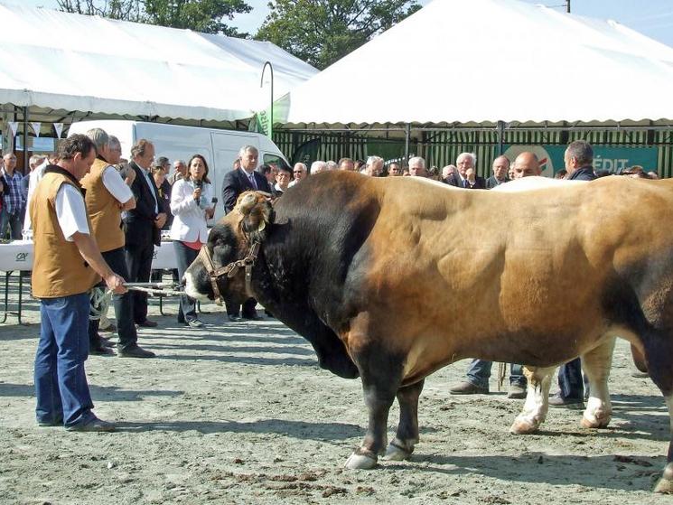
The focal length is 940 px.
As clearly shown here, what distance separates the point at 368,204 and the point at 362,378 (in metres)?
1.09

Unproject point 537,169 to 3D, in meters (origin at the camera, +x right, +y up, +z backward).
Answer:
(1.73, 0.72, -8.13)

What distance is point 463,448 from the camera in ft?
21.6

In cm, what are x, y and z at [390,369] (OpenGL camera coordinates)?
(33, -72, -576)

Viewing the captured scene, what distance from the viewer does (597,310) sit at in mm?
5461

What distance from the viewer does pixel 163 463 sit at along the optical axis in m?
6.09

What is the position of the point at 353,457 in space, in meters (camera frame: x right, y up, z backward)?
(0.11, -1.30, -5.97)

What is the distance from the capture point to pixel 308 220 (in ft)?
19.7

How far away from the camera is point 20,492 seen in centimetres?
544

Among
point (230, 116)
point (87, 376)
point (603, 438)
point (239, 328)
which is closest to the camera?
point (603, 438)

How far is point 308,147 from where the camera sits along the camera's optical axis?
87.6 ft

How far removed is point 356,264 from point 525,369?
2.19 m

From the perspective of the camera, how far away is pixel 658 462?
20.7ft

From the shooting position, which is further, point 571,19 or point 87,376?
point 571,19

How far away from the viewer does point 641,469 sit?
6.13 metres

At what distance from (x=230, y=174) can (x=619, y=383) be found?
570 centimetres

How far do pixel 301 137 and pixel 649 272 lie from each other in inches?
899

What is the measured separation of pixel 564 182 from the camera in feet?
19.9

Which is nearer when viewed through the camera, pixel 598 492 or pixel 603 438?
pixel 598 492

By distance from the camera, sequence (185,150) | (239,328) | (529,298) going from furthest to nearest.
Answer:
(185,150) → (239,328) → (529,298)

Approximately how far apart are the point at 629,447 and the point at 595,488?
116cm

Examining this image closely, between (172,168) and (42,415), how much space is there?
11.4 m

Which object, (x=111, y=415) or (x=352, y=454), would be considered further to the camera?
(x=111, y=415)
